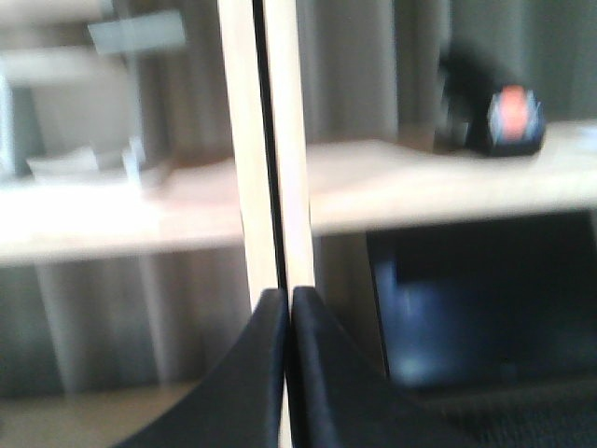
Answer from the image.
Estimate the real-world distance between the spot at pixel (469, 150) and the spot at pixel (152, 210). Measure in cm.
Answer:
24.8 cm
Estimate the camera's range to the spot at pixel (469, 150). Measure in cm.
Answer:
36.7 cm
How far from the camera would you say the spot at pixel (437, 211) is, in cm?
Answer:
28.6 cm
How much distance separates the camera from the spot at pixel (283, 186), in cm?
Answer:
25.7 cm
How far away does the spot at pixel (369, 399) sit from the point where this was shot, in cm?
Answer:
7.3 cm
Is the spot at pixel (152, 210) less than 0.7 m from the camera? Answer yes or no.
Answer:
Yes
